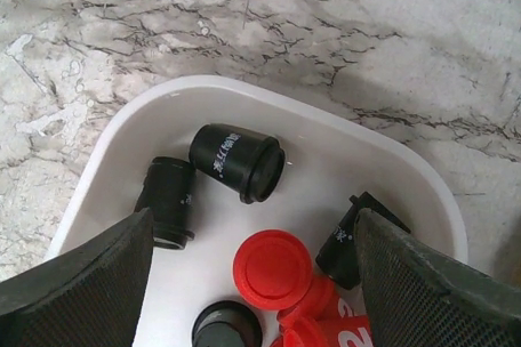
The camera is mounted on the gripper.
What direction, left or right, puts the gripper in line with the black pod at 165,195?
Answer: left
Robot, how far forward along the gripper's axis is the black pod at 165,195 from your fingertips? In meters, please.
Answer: 0.051
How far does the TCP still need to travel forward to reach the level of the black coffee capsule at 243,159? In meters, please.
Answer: 0.065
